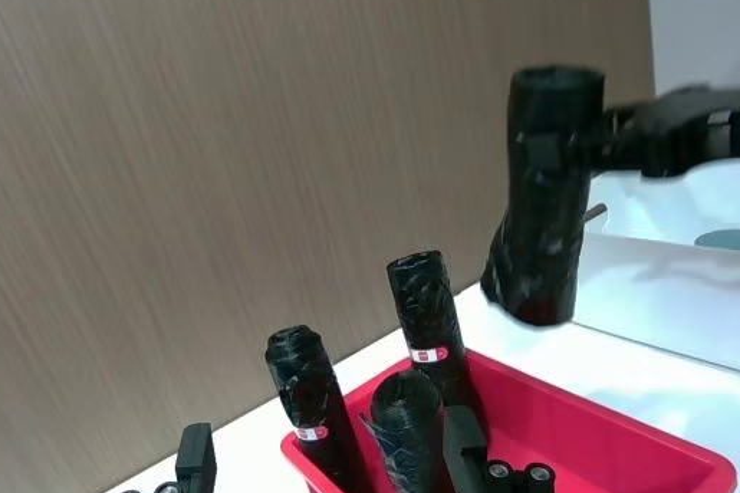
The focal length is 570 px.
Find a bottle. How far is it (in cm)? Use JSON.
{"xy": [298, 362], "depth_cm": 38.3}
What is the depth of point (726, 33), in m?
0.71
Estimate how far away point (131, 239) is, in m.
0.53
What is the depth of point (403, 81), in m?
0.62
